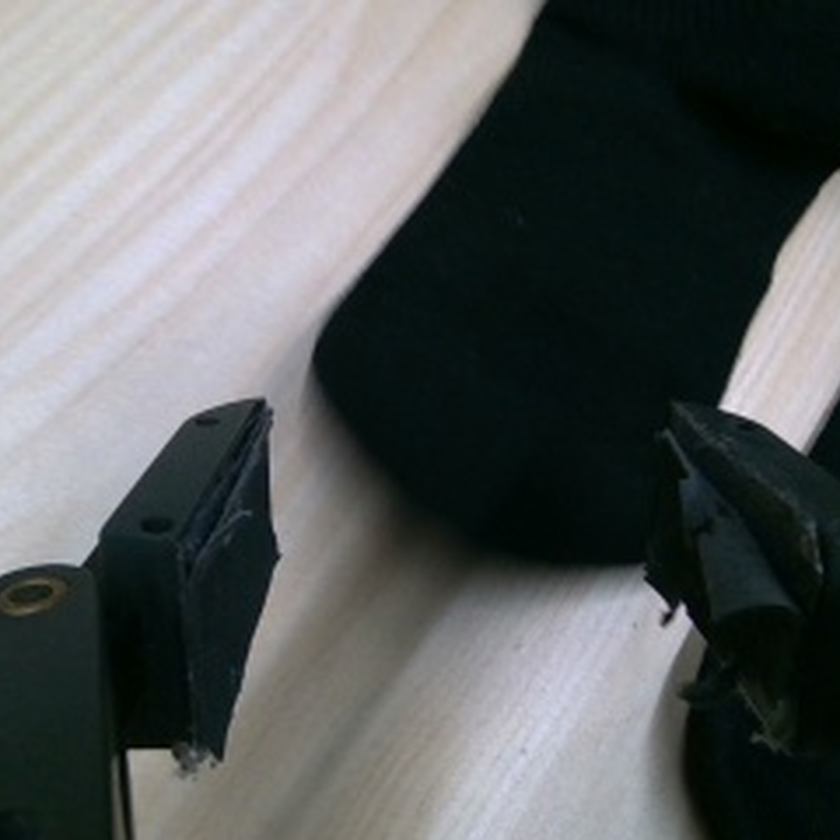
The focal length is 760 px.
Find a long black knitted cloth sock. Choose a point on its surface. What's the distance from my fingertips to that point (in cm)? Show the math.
Where the fingertips would meet: pixel (464, 470), depth ≈ 11.4 cm
Long black knitted cloth sock: pixel (544, 309), depth ≈ 17.6 cm
Ahead = object depth - fingertip depth = 17.6 - 11.4 = 6.2 cm
Right of the fingertips ≈ 2.4 cm
Down from the fingertips ≈ -3.3 cm
Total distance = √(ahead² + right² + down²) = √(6.2² + 2.4² + (-3.3)²) = 7.4 cm
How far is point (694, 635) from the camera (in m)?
0.159
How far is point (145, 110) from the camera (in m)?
0.176
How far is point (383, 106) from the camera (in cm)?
18.7
